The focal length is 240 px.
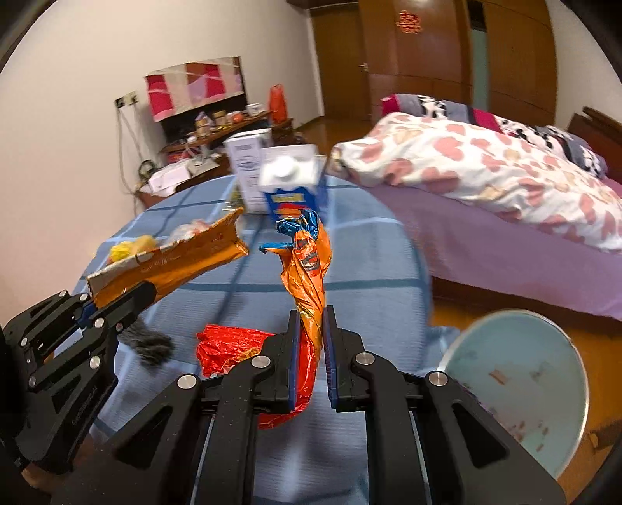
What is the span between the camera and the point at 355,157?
26.57 inches

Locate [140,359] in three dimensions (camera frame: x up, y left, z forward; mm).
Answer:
(-116, 185, 199)

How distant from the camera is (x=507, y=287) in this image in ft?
2.095

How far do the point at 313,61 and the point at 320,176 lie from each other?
4.024 m

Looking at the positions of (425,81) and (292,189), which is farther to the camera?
(425,81)

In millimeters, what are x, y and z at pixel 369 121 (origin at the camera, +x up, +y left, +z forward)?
(2037, -940, 3173)

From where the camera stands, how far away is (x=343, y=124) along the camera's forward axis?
3257 mm

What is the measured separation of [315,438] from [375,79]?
343.2 cm

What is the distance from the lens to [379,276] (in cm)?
23.8

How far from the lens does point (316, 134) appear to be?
9.681 feet

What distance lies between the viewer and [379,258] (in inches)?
10.11

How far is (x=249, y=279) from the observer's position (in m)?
0.273

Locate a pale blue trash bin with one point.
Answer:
[517, 384]

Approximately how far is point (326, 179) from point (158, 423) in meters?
0.335

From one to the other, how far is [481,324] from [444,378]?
0.181 m

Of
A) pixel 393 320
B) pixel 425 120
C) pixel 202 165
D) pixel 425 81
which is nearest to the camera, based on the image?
pixel 393 320

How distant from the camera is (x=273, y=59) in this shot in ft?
7.092

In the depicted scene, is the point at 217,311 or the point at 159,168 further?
the point at 159,168
